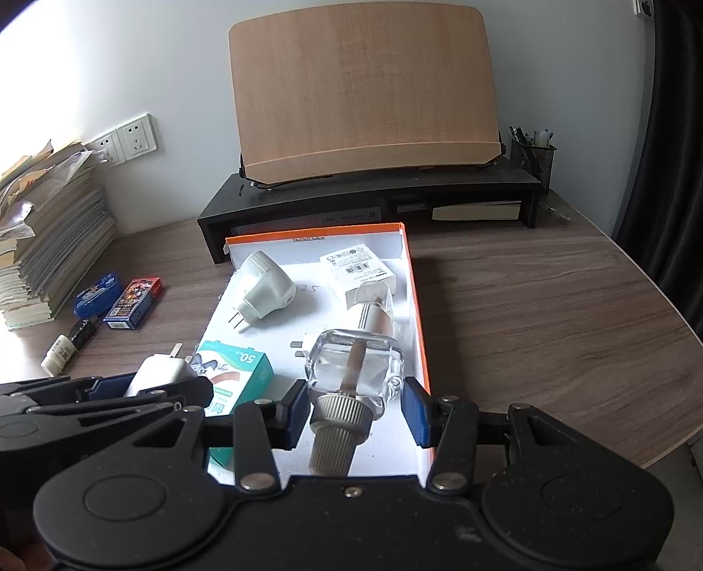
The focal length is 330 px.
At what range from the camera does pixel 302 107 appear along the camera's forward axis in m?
0.403

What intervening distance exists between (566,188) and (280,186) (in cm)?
63.8

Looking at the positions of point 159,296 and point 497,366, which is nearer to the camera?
point 497,366

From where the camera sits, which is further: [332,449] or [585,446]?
[332,449]

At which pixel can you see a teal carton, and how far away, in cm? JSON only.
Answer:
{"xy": [237, 377], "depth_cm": 25.3}

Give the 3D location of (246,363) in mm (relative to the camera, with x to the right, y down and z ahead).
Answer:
(-90, 46, 263)

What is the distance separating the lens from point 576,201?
2.101 feet

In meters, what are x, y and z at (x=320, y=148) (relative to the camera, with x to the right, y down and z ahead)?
(-0.048, -0.229, 0.431)

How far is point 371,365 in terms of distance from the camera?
0.142m

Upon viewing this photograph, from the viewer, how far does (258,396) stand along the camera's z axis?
26.5cm

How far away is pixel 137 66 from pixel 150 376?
635mm

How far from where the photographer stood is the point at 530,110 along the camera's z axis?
507 millimetres

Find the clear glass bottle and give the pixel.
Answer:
(355,366)

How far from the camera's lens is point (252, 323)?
0.345m

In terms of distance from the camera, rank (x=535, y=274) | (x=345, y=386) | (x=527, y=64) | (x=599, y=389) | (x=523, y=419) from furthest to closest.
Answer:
(x=527, y=64), (x=535, y=274), (x=599, y=389), (x=345, y=386), (x=523, y=419)

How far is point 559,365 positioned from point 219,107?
652 mm

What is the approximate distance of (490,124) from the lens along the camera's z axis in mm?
414

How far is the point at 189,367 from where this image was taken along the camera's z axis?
172mm

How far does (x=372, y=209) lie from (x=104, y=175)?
60.2 cm
